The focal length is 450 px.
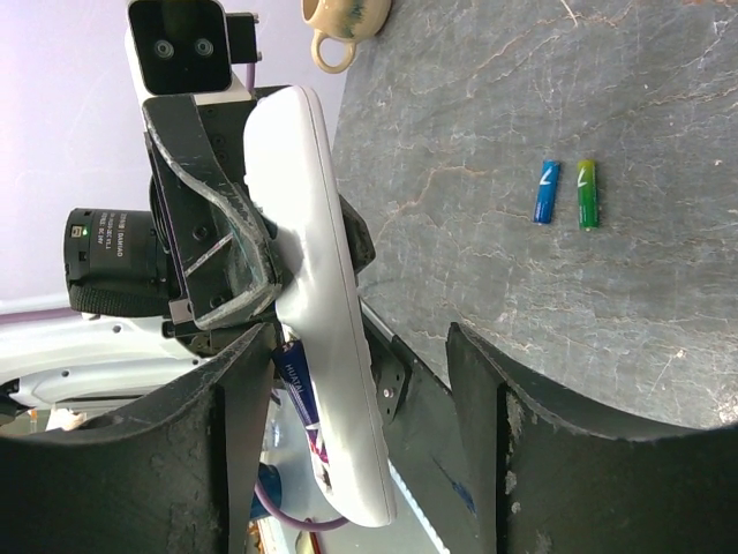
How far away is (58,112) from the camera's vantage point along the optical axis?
0.569 meters

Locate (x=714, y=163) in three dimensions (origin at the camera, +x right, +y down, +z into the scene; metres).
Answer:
(0.171, -0.056, 0.220)

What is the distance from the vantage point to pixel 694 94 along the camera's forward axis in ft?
0.753

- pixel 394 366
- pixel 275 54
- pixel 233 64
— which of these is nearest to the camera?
pixel 233 64

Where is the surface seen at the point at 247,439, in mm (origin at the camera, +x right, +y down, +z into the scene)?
(-29, 39, 109)

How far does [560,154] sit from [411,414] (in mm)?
271

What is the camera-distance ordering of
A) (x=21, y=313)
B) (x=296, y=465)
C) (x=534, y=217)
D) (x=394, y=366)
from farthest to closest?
(x=296, y=465) > (x=394, y=366) > (x=21, y=313) > (x=534, y=217)

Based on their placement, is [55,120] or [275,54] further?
[275,54]

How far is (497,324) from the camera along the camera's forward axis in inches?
13.64

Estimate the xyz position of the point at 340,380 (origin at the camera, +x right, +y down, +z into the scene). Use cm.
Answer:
(-0.8, 3.1, 13.5)

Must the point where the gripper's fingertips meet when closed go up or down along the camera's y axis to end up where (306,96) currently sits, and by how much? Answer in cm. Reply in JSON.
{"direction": "up", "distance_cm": 6.7}

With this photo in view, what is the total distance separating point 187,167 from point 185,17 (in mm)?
85

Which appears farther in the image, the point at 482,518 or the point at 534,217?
the point at 534,217

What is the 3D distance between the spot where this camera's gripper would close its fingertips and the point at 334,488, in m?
0.053

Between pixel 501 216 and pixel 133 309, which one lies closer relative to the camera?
pixel 133 309

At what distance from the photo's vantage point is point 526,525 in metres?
0.078

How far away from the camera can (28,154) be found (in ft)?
1.882

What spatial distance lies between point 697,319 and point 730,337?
0.053 ft

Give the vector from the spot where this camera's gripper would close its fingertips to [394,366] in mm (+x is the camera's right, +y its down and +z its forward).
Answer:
(31, 72, 308)

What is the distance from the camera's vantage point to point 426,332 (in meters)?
0.429

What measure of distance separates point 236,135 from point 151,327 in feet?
0.586

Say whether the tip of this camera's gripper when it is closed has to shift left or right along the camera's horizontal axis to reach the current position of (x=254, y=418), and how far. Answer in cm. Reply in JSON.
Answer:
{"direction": "left", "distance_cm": 2.7}

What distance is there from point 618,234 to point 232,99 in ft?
0.744

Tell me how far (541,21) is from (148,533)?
0.376 metres

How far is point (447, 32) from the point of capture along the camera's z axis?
0.427m

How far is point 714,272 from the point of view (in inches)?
8.54

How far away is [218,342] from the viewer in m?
0.316
